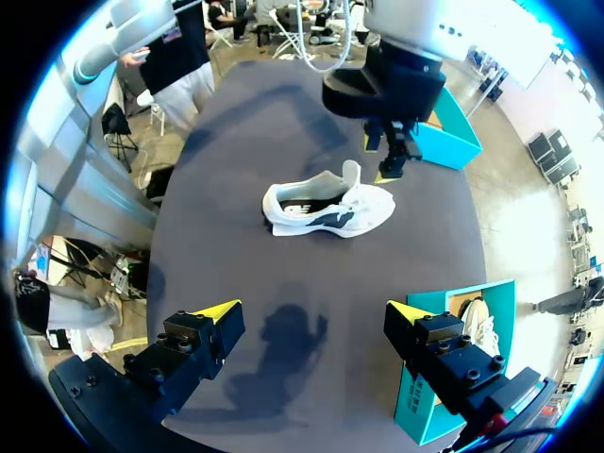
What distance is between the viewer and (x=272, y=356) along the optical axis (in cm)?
35.3

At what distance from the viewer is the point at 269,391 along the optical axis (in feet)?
1.07

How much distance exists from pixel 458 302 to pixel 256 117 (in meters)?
0.81

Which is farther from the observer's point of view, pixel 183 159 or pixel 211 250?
pixel 183 159

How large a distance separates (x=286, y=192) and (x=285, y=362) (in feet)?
1.17

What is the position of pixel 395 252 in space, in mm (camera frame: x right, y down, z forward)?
(192, 49, 447)

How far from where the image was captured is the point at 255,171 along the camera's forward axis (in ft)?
1.55

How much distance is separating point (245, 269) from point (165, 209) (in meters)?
0.29

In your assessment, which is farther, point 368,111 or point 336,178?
point 336,178

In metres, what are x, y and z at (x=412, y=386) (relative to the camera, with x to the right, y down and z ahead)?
(0.217, 0.343, 0.301)

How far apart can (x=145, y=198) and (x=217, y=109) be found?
51.5 centimetres

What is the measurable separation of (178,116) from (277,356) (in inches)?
46.52

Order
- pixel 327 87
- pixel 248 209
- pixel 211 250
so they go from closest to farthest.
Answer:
pixel 327 87 → pixel 211 250 → pixel 248 209

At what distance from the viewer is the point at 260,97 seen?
0.57 meters

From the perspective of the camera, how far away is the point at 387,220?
46.9 centimetres

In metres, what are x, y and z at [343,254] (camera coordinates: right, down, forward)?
(0.063, 0.049, 0.434)

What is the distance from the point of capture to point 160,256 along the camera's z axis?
385 mm

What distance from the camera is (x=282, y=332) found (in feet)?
1.22

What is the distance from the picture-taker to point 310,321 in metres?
0.39

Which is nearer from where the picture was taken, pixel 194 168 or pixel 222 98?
pixel 194 168

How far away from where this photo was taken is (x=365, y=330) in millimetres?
387

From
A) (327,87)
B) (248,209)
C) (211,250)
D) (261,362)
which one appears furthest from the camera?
(248,209)

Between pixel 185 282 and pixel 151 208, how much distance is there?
22.67 inches
